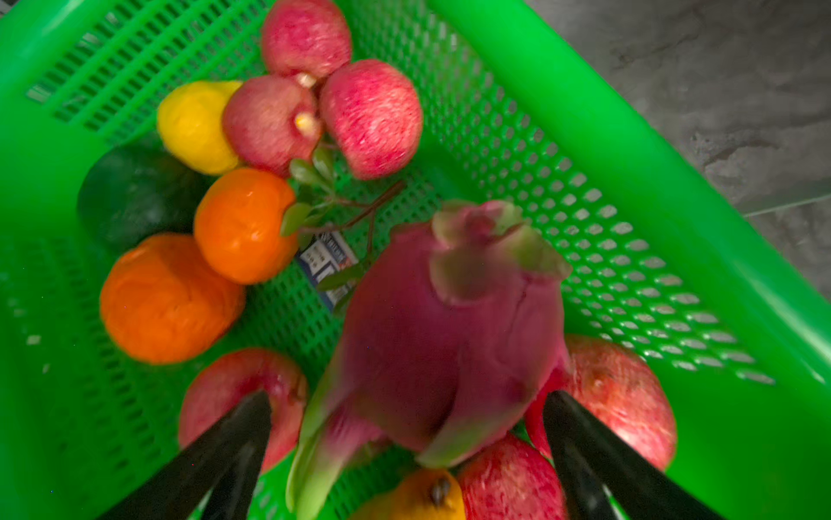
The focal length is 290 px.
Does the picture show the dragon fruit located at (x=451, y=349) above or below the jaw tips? above
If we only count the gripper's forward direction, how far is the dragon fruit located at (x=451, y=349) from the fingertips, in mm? 6 millimetres
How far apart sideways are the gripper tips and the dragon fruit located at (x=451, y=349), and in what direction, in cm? 1.4 centimetres to the right
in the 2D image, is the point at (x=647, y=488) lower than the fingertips yes
